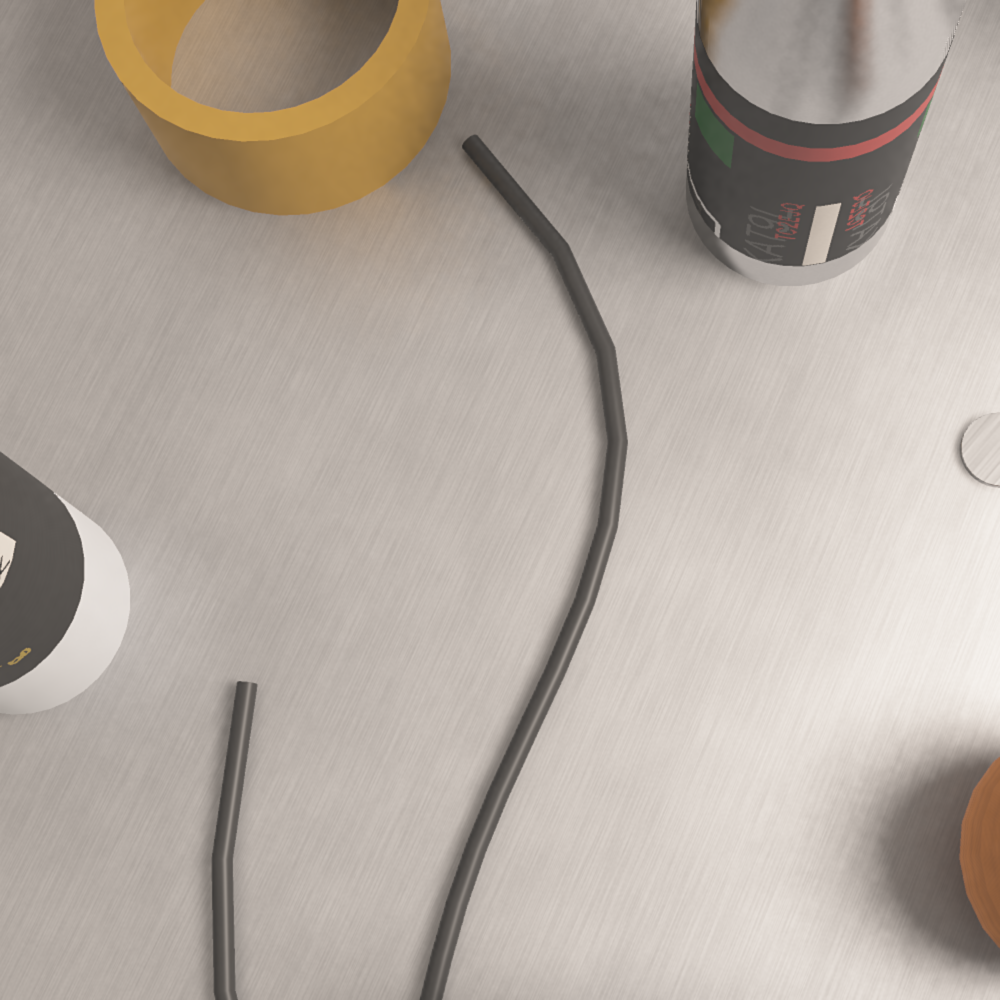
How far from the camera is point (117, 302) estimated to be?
19.35 inches

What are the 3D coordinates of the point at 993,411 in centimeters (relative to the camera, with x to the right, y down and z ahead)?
(13.4, -2.4, 46.3)

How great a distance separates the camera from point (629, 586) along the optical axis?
0.459 metres

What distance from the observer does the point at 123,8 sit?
46.0 centimetres

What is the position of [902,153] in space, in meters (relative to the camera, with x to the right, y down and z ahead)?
(0.098, -0.084, 0.415)

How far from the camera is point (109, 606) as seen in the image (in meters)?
0.451

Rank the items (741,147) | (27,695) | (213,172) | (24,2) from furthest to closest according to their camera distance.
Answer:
(24,2) > (213,172) > (27,695) > (741,147)

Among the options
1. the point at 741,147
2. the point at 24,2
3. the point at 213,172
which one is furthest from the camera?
the point at 24,2

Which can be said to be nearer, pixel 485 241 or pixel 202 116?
pixel 202 116

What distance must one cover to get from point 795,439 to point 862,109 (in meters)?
0.114

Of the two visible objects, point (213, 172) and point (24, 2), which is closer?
point (213, 172)

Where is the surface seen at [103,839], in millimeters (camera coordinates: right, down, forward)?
(-106, 90, 454)

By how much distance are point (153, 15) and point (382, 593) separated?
0.587 ft

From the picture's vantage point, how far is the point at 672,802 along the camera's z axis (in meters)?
0.444

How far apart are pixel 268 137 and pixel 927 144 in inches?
7.32

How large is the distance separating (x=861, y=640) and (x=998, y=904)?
8.4cm

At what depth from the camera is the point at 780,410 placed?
0.468 metres

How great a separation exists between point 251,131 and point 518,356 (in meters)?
0.095

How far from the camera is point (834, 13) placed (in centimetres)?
35.1

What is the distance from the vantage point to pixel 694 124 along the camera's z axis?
43.0 cm

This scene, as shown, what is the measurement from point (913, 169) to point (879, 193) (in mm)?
58

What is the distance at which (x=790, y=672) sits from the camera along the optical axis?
450mm

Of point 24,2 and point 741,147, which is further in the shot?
point 24,2
